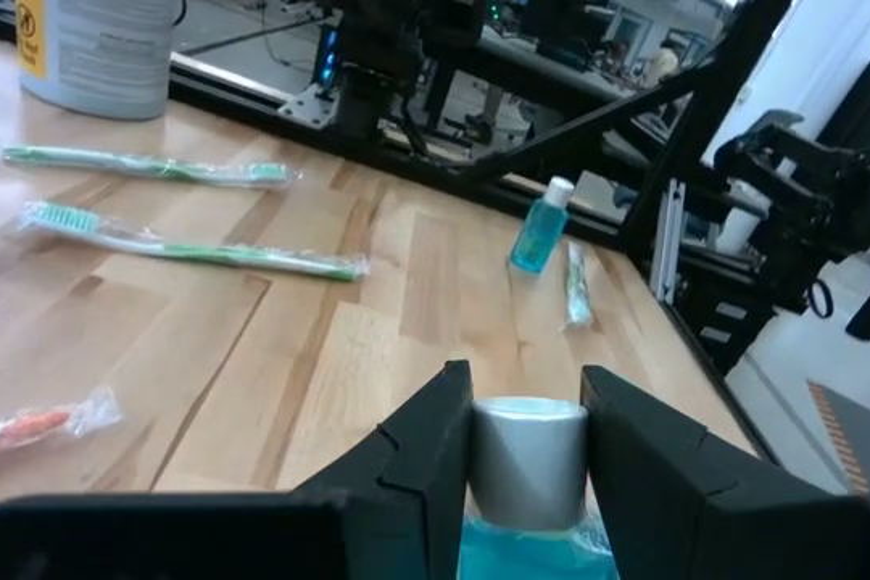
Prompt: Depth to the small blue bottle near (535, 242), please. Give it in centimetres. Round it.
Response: About 49 centimetres from the camera.

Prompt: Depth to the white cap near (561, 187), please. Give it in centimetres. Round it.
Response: About 47 centimetres from the camera.

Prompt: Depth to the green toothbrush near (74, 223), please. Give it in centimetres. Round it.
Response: About 31 centimetres from the camera.

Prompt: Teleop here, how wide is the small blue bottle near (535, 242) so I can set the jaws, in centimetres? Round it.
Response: Somewhere near 4 centimetres.

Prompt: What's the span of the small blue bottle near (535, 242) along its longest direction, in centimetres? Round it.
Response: It's 9 centimetres long.

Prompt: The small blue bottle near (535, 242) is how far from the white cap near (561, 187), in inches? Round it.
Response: Just about 2 inches.

